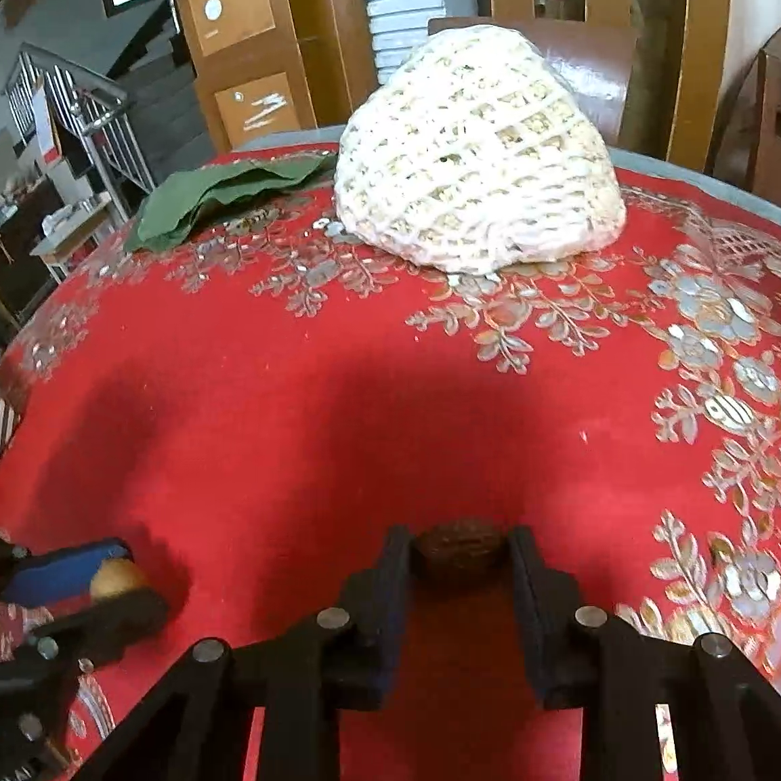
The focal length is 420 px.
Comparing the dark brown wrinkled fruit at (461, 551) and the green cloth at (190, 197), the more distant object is the green cloth.
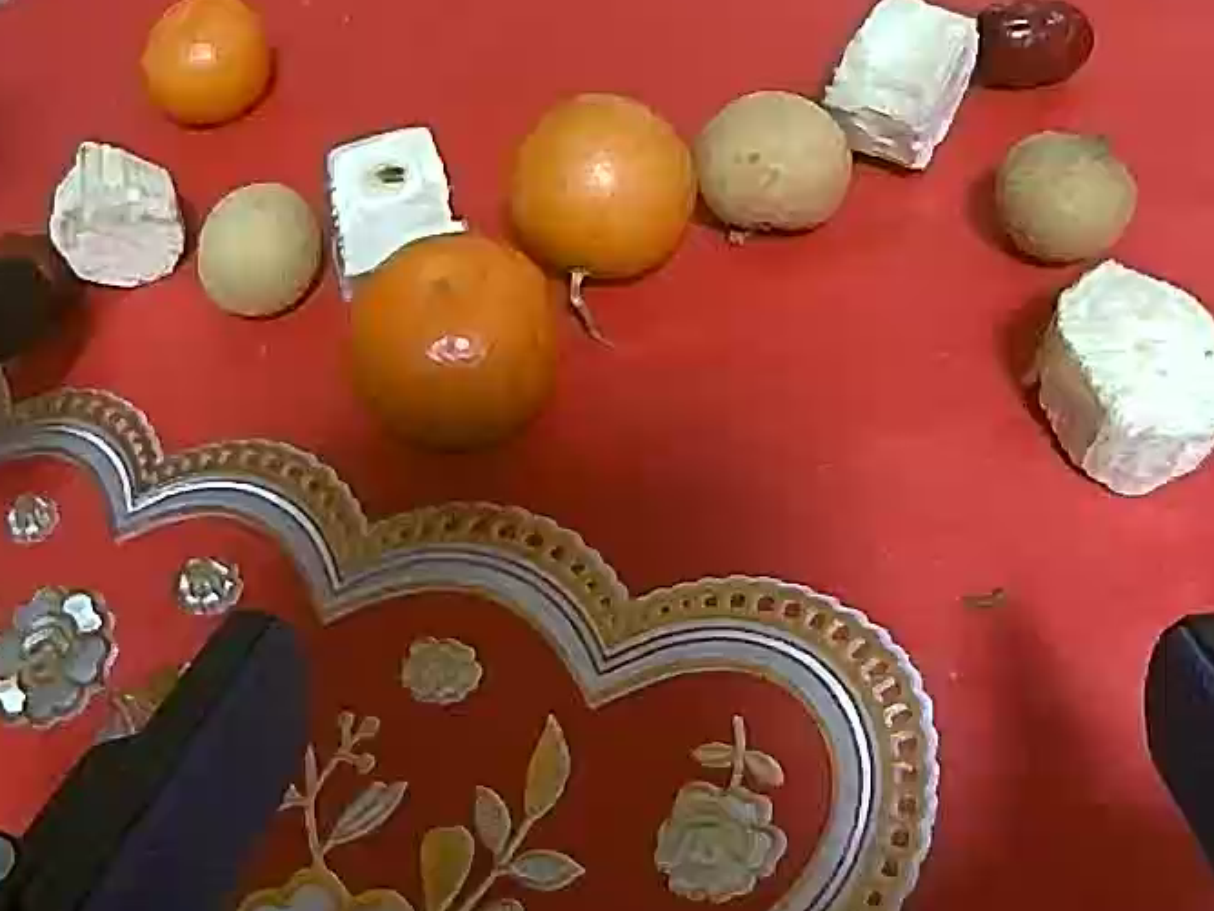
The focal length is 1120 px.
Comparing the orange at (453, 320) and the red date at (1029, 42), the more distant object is the red date.
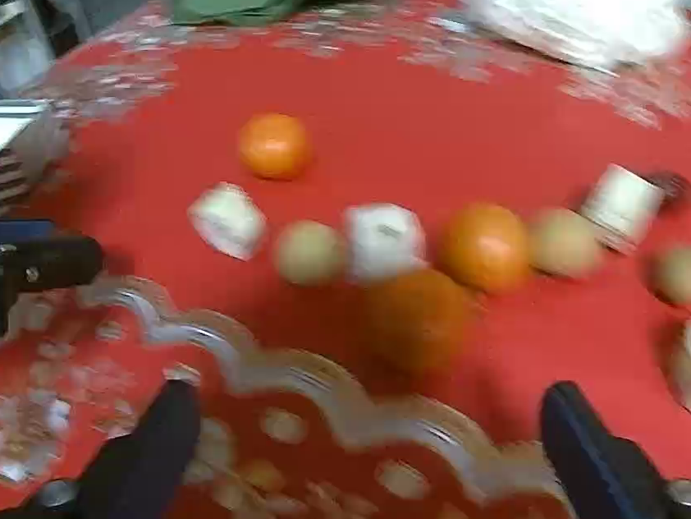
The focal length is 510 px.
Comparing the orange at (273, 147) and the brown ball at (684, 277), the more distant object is the orange.
